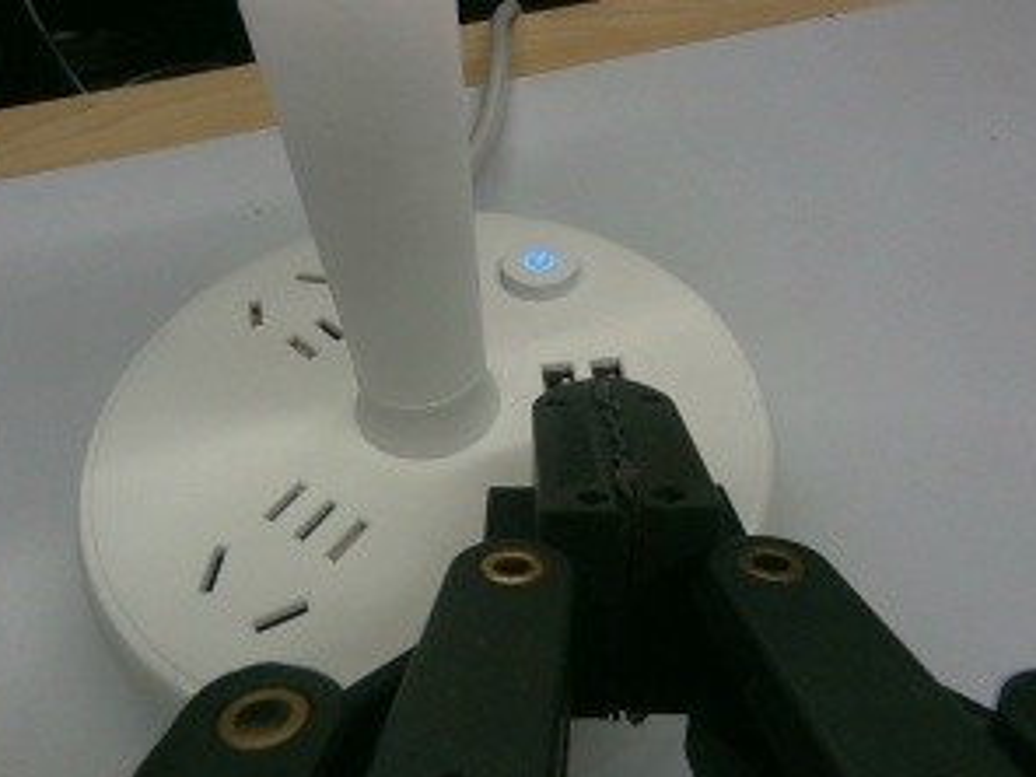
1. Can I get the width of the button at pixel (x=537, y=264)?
15 millimetres
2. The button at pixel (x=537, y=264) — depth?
151 millimetres
